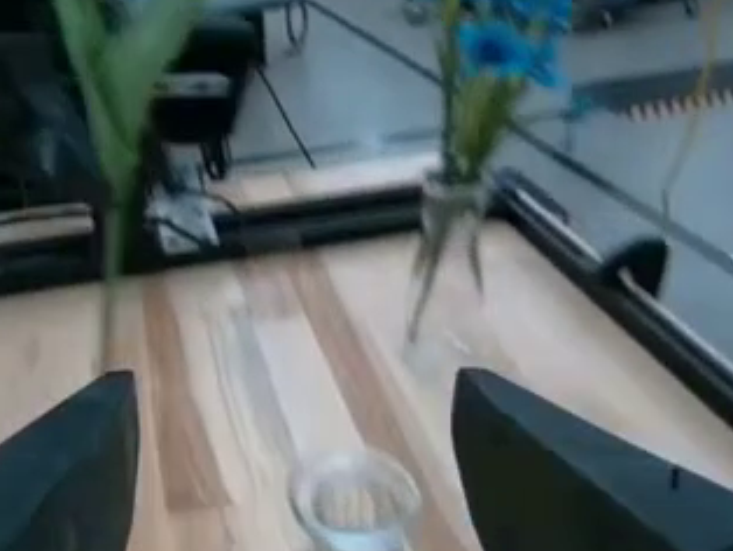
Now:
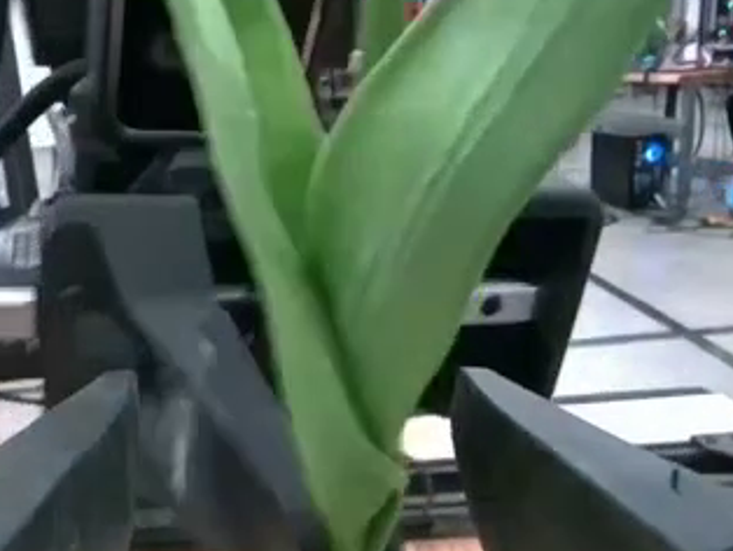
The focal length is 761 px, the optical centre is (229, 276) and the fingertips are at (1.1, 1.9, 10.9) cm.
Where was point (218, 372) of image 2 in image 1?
[66, 122]
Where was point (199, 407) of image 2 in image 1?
[57, 135]
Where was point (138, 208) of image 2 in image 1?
[19, 40]
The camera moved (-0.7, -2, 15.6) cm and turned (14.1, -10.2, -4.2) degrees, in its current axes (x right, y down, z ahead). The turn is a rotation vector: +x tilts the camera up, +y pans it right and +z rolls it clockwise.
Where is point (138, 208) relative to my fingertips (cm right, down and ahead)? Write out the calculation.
Same point in image 1: (19, 40)
Lens distortion: too large to triangulate
Estimated depth ≈ 14.9 cm
Right of the camera = (x − centre x) × depth ÷ focal length = (138 − 229) × 14.9 ÷ 761 = -1.8 cm
Down from the camera = (y − centre y) × depth ÷ focal length = (208 − 276) × 14.9 ÷ 761 = -1.3 cm
From the fingertips = (right, down, depth) − fingertips = (-1.8, -1.3, 14.9) − (1.1, 1.9, 10.9) = (-2.9, -3.2, 4.0) cm
Would the fingertips close on that exact spot? no
